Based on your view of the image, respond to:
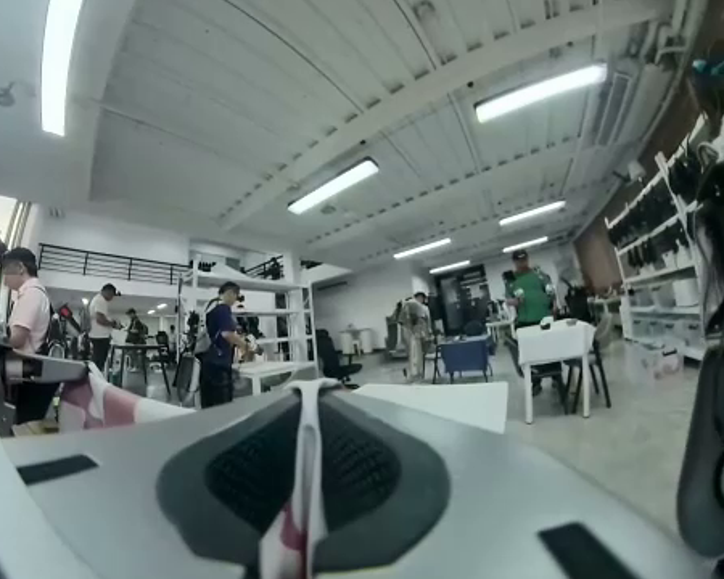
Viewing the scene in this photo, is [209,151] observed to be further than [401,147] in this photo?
No

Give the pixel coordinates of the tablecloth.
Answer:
(298, 507)

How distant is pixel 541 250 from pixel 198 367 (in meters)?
7.842

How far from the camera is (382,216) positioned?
13.223 feet

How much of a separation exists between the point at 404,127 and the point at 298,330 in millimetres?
3495

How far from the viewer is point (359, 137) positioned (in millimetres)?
1959

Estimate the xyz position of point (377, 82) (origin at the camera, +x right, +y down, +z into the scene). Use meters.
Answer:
(0.190, -1.666, 1.592)

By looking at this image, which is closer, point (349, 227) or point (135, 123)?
point (135, 123)

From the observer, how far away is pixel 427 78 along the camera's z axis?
1563 mm

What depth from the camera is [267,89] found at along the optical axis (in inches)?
56.44

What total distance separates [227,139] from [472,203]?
404.0 centimetres

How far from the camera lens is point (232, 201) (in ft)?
9.534

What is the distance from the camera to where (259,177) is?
8.313 feet

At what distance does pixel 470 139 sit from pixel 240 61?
2481 millimetres

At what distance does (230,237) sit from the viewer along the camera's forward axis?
3.543 meters

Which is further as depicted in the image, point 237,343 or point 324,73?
point 237,343

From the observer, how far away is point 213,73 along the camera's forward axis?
1144mm

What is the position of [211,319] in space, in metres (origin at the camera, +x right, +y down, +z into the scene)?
(-1.368, 0.299, 1.952)
